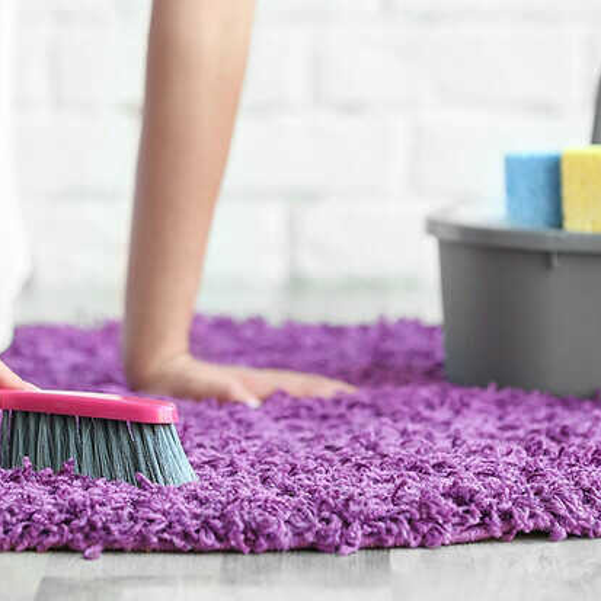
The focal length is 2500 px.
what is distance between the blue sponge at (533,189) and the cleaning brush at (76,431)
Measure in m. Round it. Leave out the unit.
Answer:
0.6
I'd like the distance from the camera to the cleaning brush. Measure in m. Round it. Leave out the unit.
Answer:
1.8
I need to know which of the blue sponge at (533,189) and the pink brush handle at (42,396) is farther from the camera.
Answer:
blue sponge
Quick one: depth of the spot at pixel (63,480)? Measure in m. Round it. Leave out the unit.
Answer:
1.7
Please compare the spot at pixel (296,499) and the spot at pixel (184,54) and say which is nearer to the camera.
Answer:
spot at pixel (296,499)
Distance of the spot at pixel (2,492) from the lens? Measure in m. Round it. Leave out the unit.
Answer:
1.7
